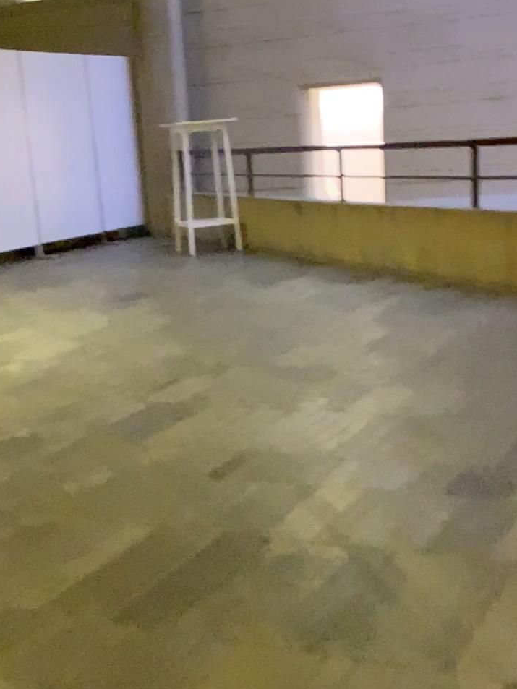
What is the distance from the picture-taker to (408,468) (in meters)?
3.57

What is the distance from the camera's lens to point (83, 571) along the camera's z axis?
291 centimetres

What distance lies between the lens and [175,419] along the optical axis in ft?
14.2

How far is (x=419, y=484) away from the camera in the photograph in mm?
3406

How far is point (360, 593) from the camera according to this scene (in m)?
2.66

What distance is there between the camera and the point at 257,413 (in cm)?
432

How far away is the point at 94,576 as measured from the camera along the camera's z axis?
2868 millimetres
